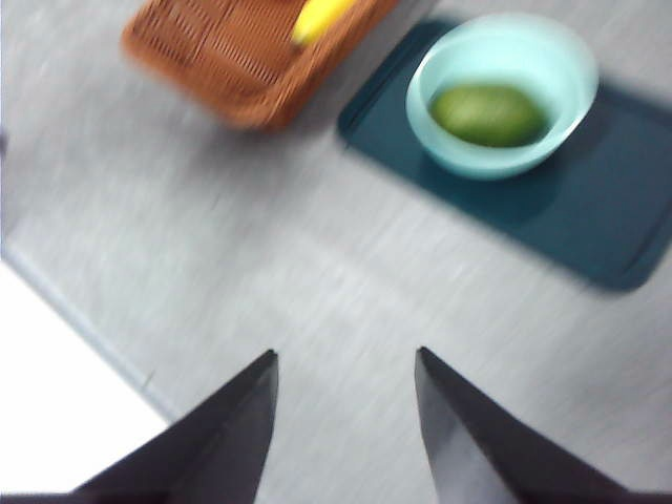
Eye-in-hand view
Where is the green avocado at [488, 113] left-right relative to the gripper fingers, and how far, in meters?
right by 0.101 meters
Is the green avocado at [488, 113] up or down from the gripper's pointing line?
up
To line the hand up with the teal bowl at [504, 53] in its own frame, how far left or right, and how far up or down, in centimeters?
right by 12.2 centimeters, up by 8.1 centimeters
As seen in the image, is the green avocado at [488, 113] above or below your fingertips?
above
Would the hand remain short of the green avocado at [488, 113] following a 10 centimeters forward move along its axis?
yes
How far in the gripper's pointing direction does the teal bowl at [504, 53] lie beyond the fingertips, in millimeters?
288 millimeters
